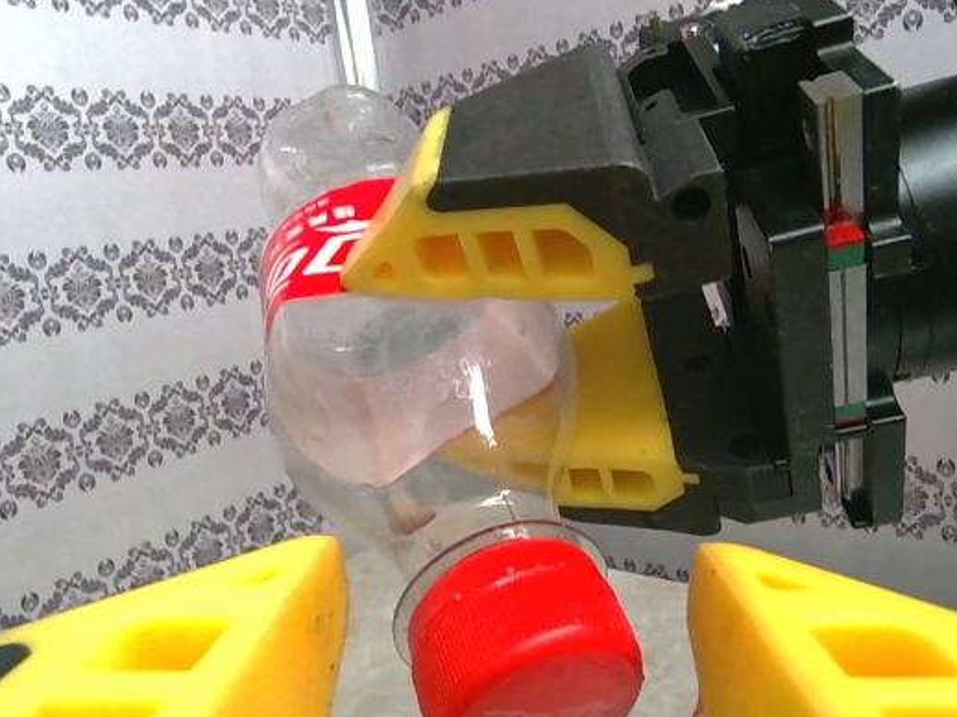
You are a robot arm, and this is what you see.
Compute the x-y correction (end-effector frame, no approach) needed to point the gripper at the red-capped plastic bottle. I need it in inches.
left by 0.6 inches / up by 0.1 inches
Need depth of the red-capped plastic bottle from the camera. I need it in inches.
4.7 inches
